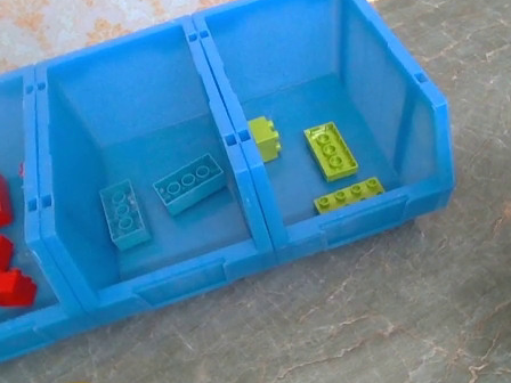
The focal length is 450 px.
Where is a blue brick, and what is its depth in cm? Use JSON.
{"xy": [188, 186], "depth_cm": 42.8}
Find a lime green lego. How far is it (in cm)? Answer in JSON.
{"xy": [331, 152], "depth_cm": 44.3}
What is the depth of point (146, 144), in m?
0.494
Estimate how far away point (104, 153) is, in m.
0.494
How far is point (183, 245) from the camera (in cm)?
42.2
